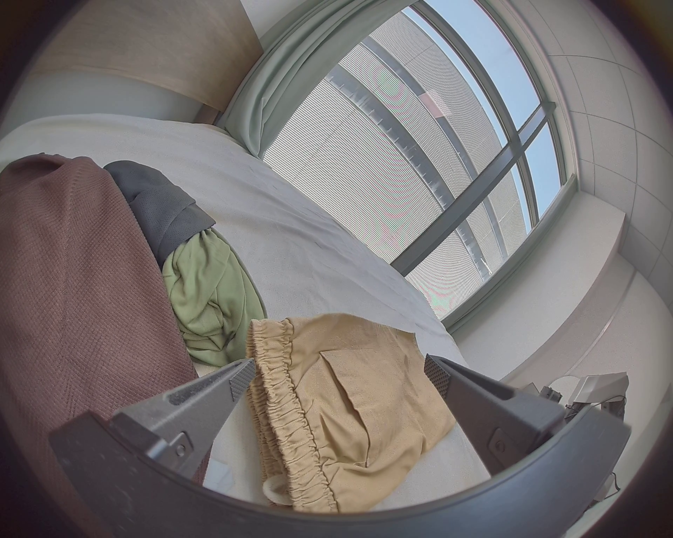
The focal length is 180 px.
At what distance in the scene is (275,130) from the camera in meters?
0.770

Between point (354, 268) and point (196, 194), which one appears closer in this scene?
point (196, 194)

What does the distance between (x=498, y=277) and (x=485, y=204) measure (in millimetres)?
816

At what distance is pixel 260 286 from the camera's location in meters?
0.233

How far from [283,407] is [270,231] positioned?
12.50 inches

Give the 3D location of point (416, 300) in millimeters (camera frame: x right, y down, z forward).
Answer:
(498, 191, 1057)

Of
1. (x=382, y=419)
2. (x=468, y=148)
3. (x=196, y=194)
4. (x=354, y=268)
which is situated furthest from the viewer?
(x=468, y=148)

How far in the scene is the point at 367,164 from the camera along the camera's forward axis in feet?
3.389

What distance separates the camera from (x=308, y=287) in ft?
1.044

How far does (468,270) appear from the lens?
1525 mm

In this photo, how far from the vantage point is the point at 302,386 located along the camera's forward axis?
0.125 meters

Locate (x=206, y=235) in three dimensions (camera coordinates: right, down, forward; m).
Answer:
(-0.147, -0.039, 0.176)

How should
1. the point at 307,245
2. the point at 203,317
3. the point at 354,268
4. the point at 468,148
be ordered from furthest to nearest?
the point at 468,148
the point at 354,268
the point at 307,245
the point at 203,317

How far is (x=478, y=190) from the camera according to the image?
3.681ft

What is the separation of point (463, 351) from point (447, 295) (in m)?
0.644

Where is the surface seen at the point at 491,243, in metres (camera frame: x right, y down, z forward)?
(1.511, -0.251, 1.418)

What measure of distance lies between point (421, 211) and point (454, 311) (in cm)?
119.0

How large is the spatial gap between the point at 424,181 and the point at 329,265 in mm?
1129

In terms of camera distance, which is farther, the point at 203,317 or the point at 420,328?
the point at 420,328

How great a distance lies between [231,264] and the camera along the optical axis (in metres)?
0.173

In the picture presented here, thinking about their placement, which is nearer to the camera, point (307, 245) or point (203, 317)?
point (203, 317)

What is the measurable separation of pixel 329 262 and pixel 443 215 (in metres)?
1.262

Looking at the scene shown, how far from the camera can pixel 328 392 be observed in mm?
138
